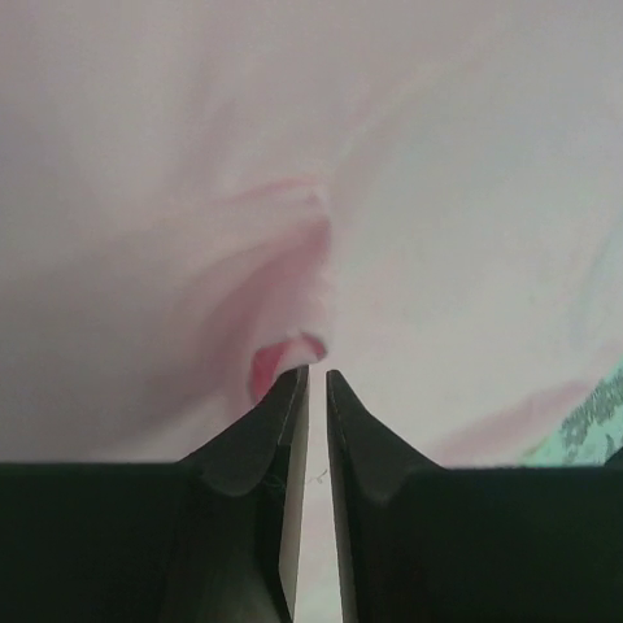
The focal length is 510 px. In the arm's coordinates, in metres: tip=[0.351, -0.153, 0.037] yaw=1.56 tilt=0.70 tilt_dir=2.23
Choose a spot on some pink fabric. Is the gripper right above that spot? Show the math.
Pink fabric: at (160, 184)
Where the gripper would land: (279, 348)
Gap right in the image ≈ -0.032 m
Gap up in the image ≈ 0.056 m
Image right, in the arm's axes = (cos(yaw), sin(yaw)) = (cos(1.56), sin(1.56)) = (0.011, 1.000)
Image up, in the arm's axes = (-sin(yaw), cos(yaw)) = (-1.000, 0.011)
Move = gap right × image right + gap up × image up = -0.032 × (0.011, 1.000) + 0.056 × (-1.000, 0.011) = (-0.056, -0.031) m
Target = tip + move = (0.351, -0.153) + (-0.056, -0.031) = (0.295, -0.184) m
Length of the move = √((-0.056)² + (-0.031)²) = 0.064 m
Lined up (within 0.02 m)? 0.064 ≥ 0.02, so no
